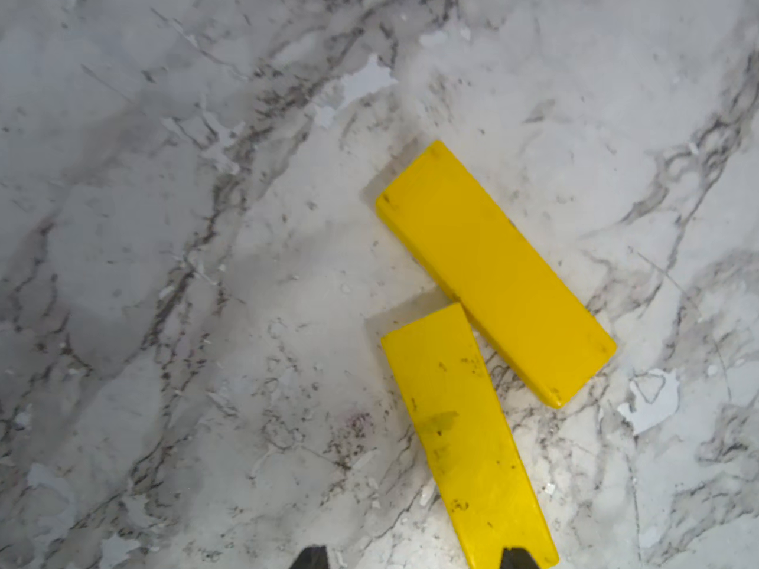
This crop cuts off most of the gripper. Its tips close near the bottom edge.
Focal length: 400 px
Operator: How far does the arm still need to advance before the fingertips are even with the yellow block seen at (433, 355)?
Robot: about 2 inches
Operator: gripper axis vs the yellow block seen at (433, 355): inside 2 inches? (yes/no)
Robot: yes
